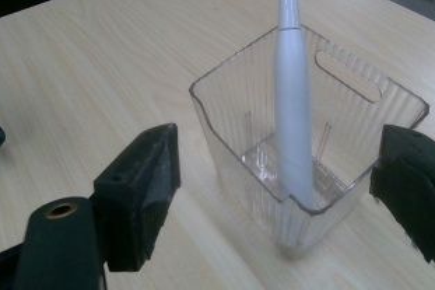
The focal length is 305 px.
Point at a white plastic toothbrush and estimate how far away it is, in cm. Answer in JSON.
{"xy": [291, 115], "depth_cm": 19.7}
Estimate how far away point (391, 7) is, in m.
0.43
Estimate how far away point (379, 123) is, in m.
0.20
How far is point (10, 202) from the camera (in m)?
0.26
